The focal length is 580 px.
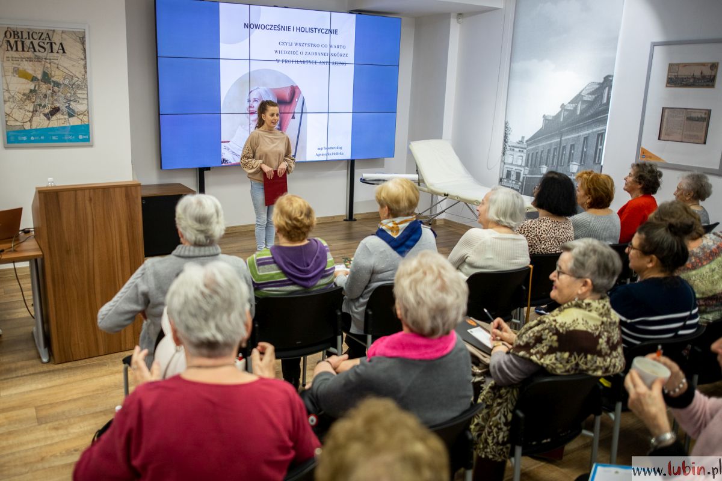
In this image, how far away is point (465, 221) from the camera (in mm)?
7453

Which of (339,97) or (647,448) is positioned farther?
(339,97)

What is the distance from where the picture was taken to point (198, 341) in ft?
4.47

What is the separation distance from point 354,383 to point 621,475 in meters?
0.92

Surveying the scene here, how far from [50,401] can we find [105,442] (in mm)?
2109

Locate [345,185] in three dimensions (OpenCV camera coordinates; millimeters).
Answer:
(-197, -708, 7496)

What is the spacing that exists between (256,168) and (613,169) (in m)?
3.42

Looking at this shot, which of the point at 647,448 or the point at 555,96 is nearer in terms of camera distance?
the point at 647,448

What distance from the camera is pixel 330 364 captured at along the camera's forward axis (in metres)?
2.03

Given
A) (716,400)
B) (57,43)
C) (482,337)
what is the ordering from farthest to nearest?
(57,43), (482,337), (716,400)

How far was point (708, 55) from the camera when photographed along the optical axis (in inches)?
189

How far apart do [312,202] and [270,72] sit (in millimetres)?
1686

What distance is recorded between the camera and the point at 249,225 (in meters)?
6.84

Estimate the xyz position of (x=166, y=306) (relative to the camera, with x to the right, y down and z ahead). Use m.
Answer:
(-0.48, 0.16, 1.45)

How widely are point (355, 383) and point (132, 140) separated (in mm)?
4951

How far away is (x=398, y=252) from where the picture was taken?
2.84 m

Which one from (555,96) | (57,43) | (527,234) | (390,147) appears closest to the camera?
(527,234)

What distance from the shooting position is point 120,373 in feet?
11.3

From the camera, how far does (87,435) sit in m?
2.84

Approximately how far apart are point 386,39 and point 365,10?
0.42 m

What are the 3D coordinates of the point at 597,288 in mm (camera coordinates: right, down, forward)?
(817, 168, 2018)

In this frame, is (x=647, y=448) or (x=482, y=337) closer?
(x=482, y=337)

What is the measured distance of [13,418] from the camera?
9.68 ft
